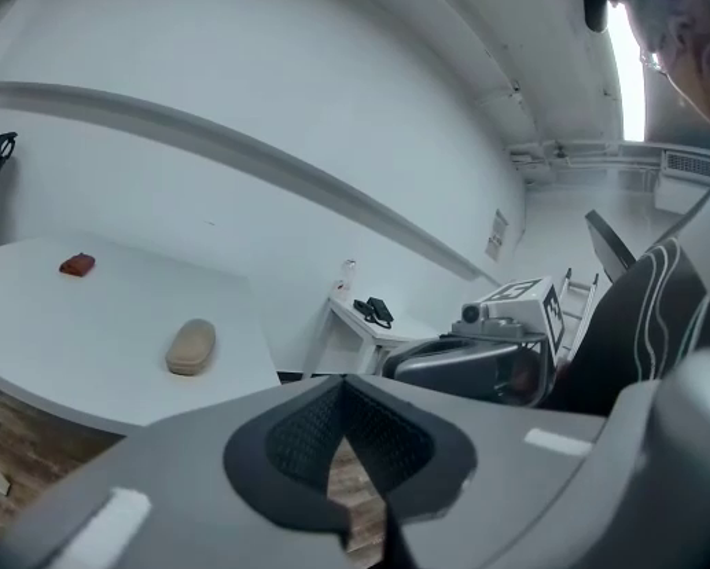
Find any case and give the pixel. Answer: <188, 345>
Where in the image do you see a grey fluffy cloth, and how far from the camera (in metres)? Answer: I don't see a grey fluffy cloth.
